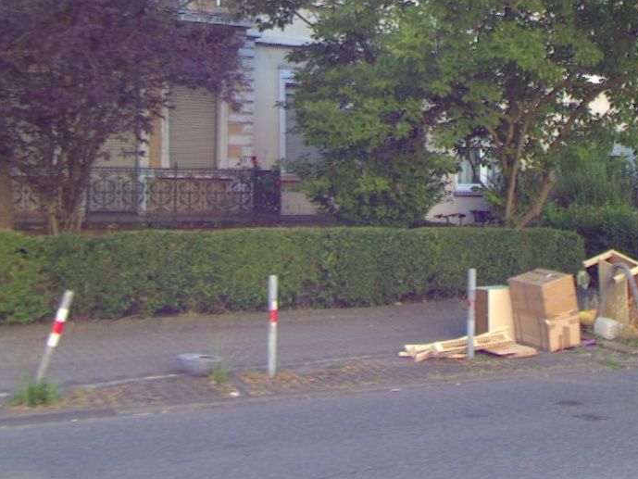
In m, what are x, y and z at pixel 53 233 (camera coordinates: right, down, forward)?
(-3.01, -0.08, 10.46)

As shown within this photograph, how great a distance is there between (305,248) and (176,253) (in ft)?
5.74

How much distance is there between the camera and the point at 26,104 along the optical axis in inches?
395

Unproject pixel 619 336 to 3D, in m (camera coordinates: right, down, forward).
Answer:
(3.39, 1.04, 10.29)

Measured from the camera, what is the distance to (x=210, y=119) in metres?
18.1

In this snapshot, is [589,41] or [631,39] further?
[631,39]

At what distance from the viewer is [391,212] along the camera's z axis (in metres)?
13.3

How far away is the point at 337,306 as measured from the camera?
40.1 feet

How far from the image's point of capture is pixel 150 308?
11770 millimetres

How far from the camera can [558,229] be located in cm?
1404

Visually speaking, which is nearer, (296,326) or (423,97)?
(296,326)

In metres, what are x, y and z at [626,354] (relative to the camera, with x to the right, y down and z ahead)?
(3.20, 1.13, 9.47)

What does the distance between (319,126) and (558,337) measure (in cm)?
440

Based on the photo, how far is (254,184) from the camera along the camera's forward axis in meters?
17.1

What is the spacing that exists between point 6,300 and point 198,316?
2230 millimetres

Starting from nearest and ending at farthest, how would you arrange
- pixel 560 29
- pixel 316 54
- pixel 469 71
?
1. pixel 560 29
2. pixel 469 71
3. pixel 316 54

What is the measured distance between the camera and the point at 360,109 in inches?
479

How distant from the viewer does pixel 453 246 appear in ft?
42.5

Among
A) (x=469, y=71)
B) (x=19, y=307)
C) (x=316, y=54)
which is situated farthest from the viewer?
(x=316, y=54)

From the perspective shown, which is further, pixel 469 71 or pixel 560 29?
pixel 469 71

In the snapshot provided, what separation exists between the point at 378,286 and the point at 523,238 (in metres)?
2.52

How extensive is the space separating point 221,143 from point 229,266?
23.2 ft

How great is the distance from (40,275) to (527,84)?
8.12 metres
